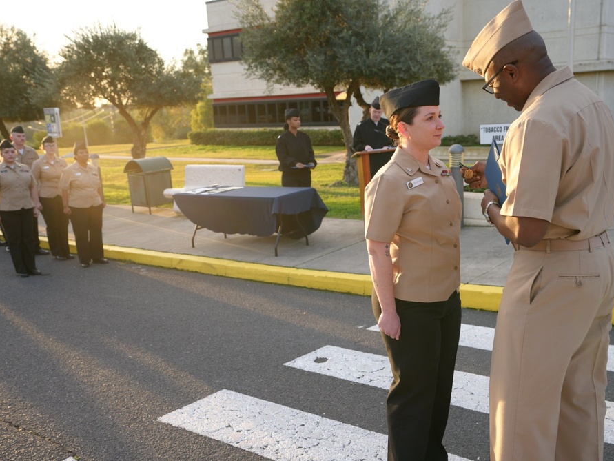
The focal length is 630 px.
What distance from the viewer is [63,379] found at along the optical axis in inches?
211

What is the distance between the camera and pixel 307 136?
11.1 metres

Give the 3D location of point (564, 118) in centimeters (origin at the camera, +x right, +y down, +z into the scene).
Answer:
(99, -43, 239)

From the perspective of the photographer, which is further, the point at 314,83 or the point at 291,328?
the point at 314,83

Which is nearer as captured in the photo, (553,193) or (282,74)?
(553,193)

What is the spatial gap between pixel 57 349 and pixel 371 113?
6684mm

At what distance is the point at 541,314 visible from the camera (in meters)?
2.55

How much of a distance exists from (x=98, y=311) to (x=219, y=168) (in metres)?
6.48

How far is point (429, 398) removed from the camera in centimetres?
322

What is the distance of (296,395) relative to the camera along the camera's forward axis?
15.7 ft

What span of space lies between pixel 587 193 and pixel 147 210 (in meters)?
13.7

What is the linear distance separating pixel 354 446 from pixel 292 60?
1332 cm

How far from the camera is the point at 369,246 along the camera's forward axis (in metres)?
3.17

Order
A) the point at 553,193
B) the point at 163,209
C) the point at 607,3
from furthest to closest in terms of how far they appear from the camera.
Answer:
1. the point at 607,3
2. the point at 163,209
3. the point at 553,193

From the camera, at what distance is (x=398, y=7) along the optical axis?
17.1 meters

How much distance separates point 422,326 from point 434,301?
0.47ft

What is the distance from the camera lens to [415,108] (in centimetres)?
310

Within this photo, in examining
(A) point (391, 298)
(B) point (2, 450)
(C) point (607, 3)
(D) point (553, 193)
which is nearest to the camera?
(D) point (553, 193)

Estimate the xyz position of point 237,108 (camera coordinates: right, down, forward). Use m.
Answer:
(-4.73, -8.27, 42.72)

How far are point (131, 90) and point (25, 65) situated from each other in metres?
7.87

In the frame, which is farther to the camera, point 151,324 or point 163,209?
point 163,209

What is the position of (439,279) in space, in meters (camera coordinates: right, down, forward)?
(0.68, 0.25, 3.19)

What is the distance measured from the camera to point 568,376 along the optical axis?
2.67m
